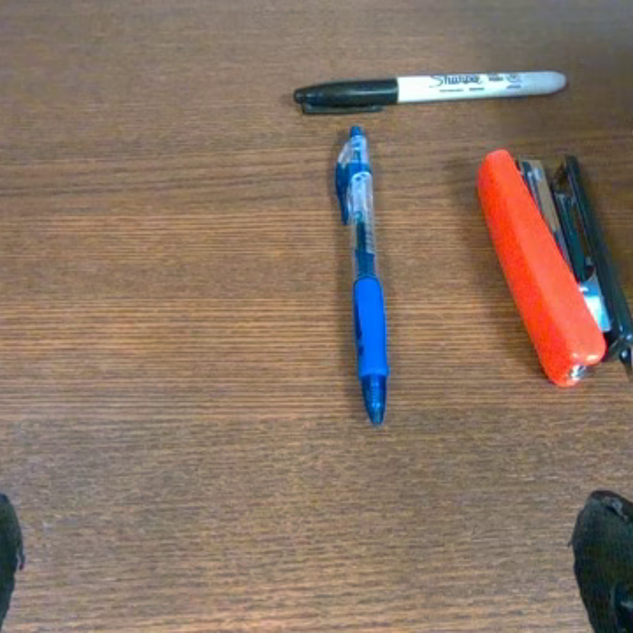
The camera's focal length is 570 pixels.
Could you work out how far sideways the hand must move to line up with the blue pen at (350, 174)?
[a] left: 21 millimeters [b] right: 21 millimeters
b
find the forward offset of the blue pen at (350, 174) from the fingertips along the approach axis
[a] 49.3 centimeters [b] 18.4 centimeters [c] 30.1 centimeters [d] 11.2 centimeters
b
